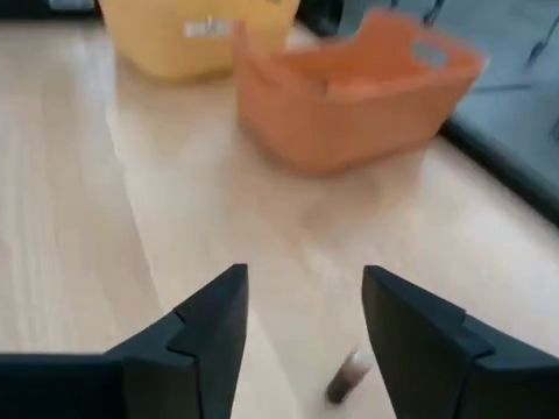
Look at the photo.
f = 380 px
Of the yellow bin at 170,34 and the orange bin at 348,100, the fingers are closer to the orange bin.
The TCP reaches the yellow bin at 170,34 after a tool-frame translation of 4.1 inches left, 3.4 inches up and 11.1 inches forward.
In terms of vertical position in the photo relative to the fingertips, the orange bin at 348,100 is further up.
